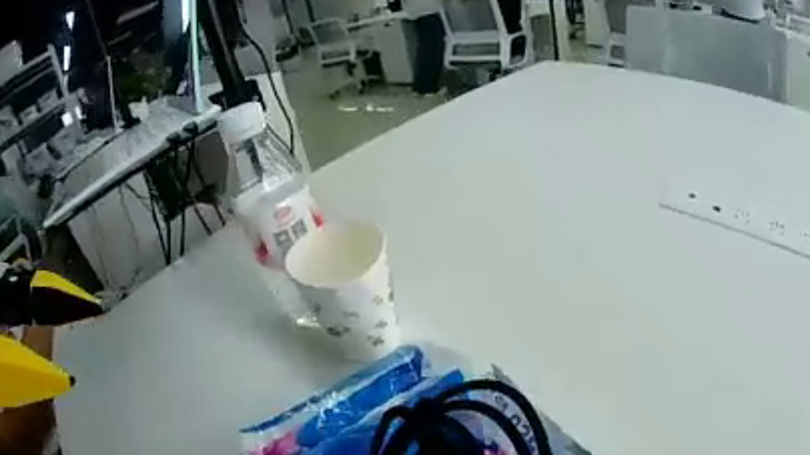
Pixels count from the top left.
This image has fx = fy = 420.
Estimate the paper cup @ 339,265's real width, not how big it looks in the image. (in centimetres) 5.2 centimetres
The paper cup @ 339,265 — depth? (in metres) 0.280 metres
